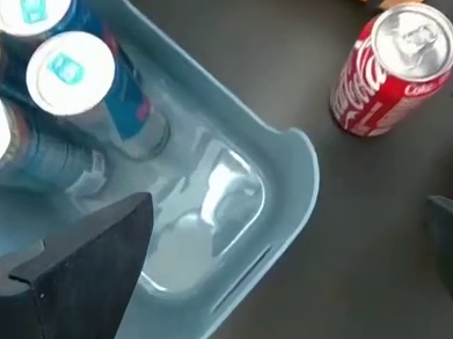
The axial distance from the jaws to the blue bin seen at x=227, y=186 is 21.0 cm.
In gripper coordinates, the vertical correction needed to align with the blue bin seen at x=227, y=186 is 9.3 cm down.
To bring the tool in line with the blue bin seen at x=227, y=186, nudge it left.
